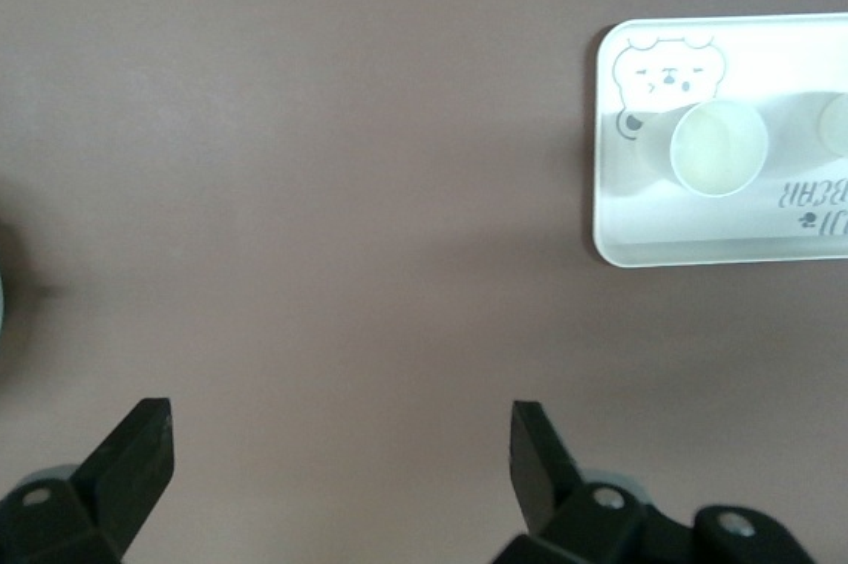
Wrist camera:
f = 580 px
Checking: how far is the white cup at (707, 147) from my camera right now? (Unit: cm) 45
how far to strafe and how far to raise or lower to aim at the white cup at (707, 147)
(Unit: cm) Count right and up as positive. 27, 9
